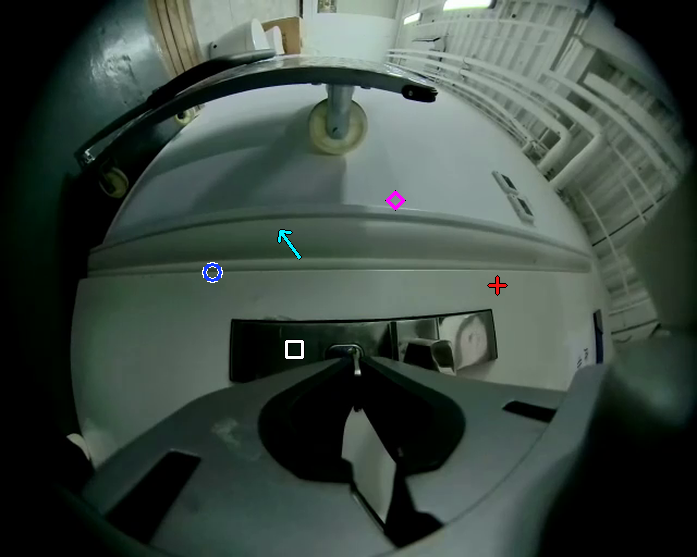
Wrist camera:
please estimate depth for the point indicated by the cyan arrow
Roughly 9 inches
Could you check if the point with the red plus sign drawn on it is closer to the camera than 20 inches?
Yes
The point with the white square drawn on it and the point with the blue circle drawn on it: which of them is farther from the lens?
The point with the blue circle drawn on it
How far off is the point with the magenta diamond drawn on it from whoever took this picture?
Roughly 11 inches
